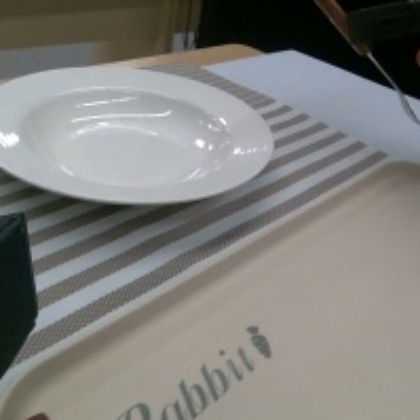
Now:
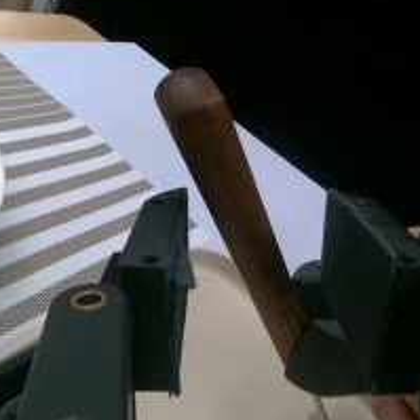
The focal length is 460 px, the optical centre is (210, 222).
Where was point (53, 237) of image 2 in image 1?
[297, 166]
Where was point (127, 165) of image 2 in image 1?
[324, 124]
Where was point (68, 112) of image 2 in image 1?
[271, 98]
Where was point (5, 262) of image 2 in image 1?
[277, 180]
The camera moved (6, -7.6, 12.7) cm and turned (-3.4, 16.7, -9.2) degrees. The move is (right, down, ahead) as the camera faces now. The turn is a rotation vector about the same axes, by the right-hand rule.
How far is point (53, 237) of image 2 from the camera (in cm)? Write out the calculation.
Match in image 1: (297, 166)
Lens distortion: small
Without the rotation = (297, 166) rotated by (3.4, -16.7, 9.2) degrees = (172, 143)
Disparity in x = 172 − 53 = 119 px
Pixels from centre = 172 − 210 = -38 px
Depth = (focal length × move right − pixels from centre × move ahead) / disparity = (460 × 6 − (-38) × 12.7) / 119 = (2760 − (-482.6)) / 119 = 3242.6 / 119 = 27.2 cm
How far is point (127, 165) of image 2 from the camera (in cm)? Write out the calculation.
Match in image 1: (324, 124)
Lens distortion: small
Without the rotation = (324, 124) rotated by (3.4, -16.7, 9.2) degrees = (205, 107)
Disparity in x = 205 − 127 = 78 px
Pixels from centre = 205 − 210 = -5 px
Depth = (focal length × move right − pixels from centre × move ahead) / disparity = (460 × 6 − (-5) × 12.7) / 78 = (2760 − (-63.5)) / 78 = 2823.5 / 78 = 36.2 cm
